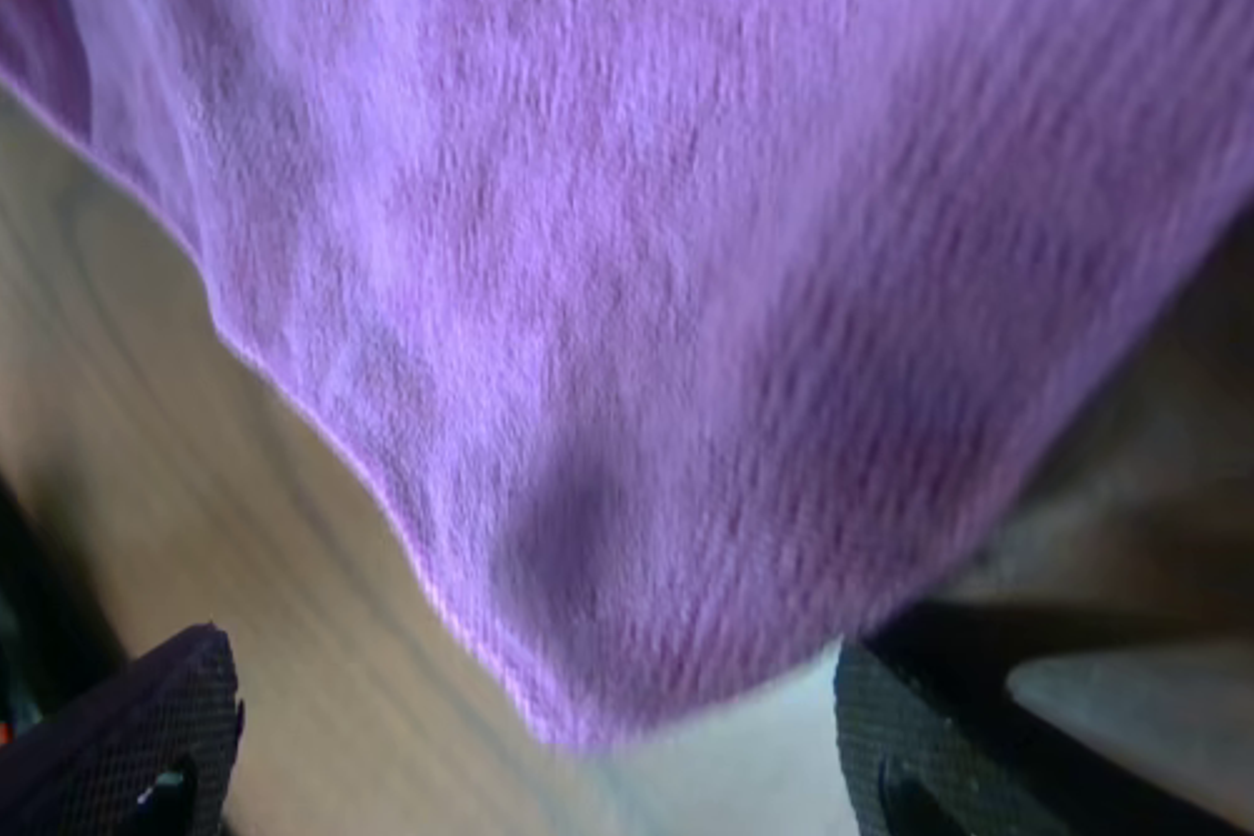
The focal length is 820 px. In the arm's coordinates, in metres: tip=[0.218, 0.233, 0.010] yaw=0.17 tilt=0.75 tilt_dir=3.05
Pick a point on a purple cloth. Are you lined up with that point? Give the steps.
Purple cloth: pixel (692, 231)
Going straight down, the gripper lands at: (658, 603)
Error right in the image ≈ 0.005 m
Error up in the image ≈ 0.052 m
Image right, in the arm's axes = (cos(yaw), sin(yaw)) = (cos(0.17), sin(0.17)) = (0.986, 0.169)
Image up, in the arm's axes = (-sin(yaw), cos(yaw)) = (-0.169, 0.986)
Move = error right · image right + error up · image up = 0.005 · (0.986, 0.169) + 0.052 · (-0.169, 0.986) = (-0.004, 0.052) m
Goal = tip + move = (0.218, 0.233) + (-0.004, 0.052) = (0.214, 0.285) m
Length of the move = √((-0.004)² + 0.052²) = 0.052 m
Lined up (within 0.02 m)? 0.052 ≥ 0.02, so no
